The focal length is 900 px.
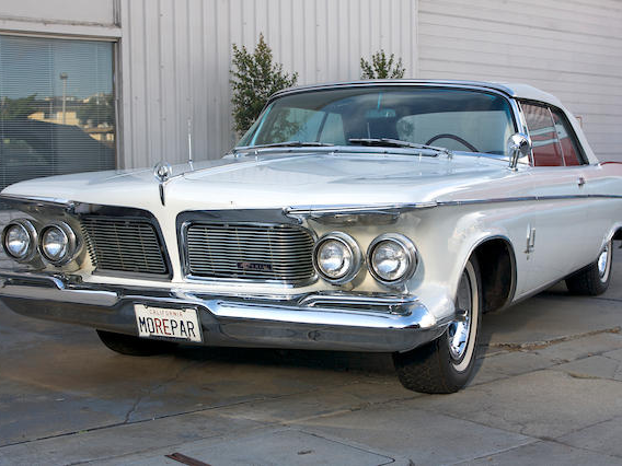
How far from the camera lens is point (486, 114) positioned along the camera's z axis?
536 cm

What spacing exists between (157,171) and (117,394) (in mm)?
1143

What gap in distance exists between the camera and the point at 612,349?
544 cm

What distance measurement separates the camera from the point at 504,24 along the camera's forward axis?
13.3 m

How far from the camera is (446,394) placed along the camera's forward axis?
436 centimetres

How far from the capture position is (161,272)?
4204 millimetres

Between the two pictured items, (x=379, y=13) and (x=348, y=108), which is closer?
(x=348, y=108)

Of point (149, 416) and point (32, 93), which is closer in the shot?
point (149, 416)

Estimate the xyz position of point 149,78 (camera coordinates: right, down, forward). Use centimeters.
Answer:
(-161, -154, 902)

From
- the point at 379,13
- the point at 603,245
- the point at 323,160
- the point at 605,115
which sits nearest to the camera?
the point at 323,160

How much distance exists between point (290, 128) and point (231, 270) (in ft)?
6.24

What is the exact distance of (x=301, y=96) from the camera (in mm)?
5895

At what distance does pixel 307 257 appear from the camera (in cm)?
392

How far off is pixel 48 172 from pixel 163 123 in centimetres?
129

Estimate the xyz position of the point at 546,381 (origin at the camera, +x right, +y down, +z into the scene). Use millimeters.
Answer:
(1221, 768, 4668)

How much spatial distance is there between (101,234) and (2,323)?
239cm

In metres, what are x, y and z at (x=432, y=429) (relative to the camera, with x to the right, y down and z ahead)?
(0.51, 0.83, 3.83)

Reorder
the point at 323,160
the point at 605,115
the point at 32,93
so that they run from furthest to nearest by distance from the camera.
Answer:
the point at 605,115
the point at 32,93
the point at 323,160

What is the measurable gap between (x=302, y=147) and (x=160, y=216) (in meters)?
1.52

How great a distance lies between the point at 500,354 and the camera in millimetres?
5310

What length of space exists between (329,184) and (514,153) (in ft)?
4.79

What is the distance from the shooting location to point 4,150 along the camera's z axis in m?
8.20

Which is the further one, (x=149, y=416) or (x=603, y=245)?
(x=603, y=245)
